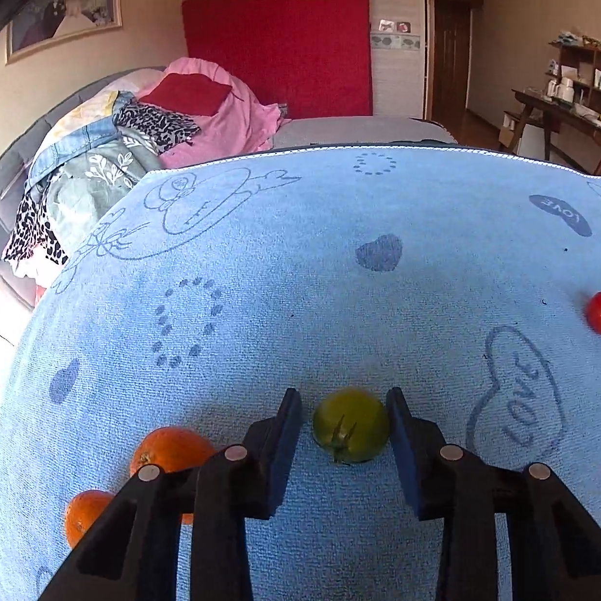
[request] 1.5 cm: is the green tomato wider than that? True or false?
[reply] True.
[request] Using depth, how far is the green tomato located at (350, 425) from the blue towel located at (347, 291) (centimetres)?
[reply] Approximately 8.8 cm.
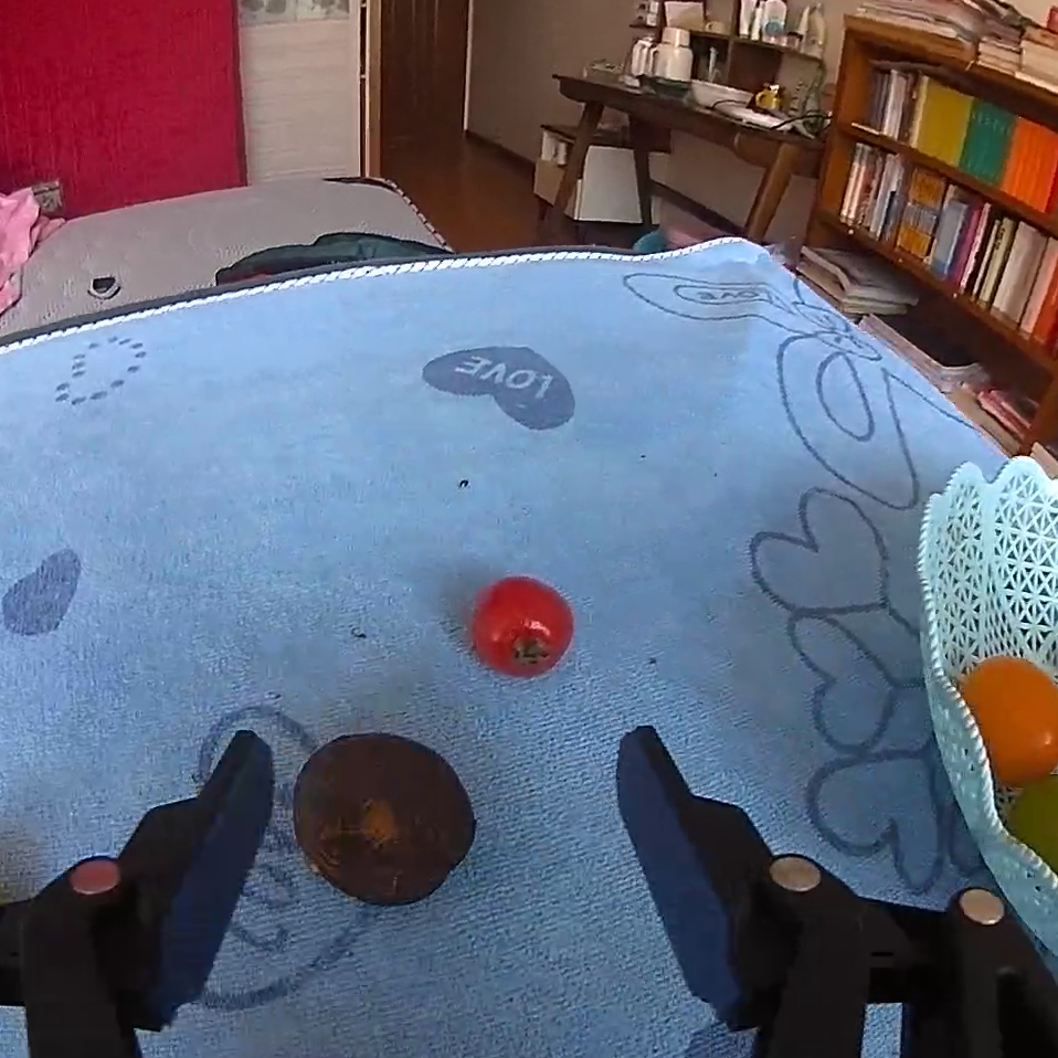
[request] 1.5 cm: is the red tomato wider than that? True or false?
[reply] True.
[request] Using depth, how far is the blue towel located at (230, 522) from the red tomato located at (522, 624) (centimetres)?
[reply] Approximately 11.5 cm.
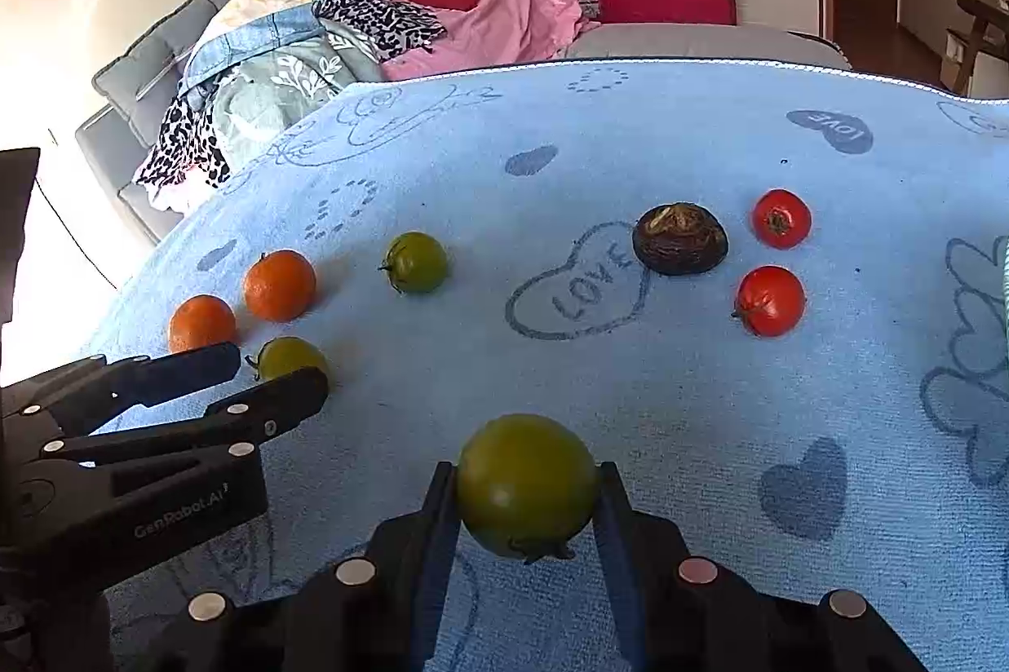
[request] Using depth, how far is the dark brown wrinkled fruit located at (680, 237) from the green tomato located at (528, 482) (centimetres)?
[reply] Approximately 13.8 cm.
